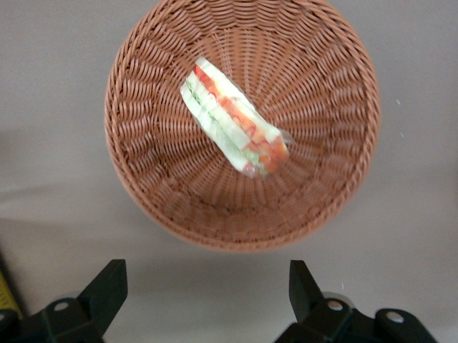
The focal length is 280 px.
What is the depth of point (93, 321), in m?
0.113
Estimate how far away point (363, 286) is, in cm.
42.1
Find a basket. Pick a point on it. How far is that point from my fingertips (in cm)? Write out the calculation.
Where the fingertips would meet: at (210, 264), depth ≈ 16.3 cm
Basket: at (243, 207), depth ≈ 36.7 cm
Ahead = object depth - fingertip depth = 36.7 - 16.3 = 20.4 cm
Right of the fingertips ≈ 2.9 cm
Down from the fingertips ≈ -1.0 cm
Distance = sqrt(ahead^2 + right^2 + down^2) = sqrt(20.4^2 + 2.9^2 + (-1.0)^2) = 20.6 cm
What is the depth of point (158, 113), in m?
0.339
